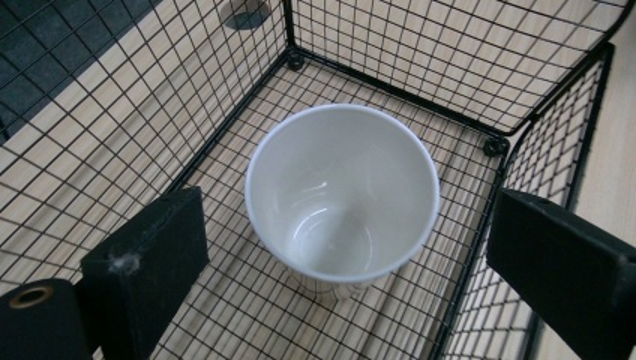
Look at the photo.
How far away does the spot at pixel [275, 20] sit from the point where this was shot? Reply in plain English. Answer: The spot at pixel [275, 20] sits about 31.8 cm away.
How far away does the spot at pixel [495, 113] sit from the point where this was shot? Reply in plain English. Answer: The spot at pixel [495, 113] sits about 27.0 cm away.
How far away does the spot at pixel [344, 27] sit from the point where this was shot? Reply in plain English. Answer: The spot at pixel [344, 27] sits about 31.3 cm away.
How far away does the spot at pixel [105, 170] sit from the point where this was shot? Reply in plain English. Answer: The spot at pixel [105, 170] sits about 24.4 cm away.
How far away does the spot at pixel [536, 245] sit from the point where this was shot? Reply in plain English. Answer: The spot at pixel [536, 245] sits about 6.3 cm away.
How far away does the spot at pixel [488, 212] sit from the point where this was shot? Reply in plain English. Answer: The spot at pixel [488, 212] sits about 22.7 cm away.
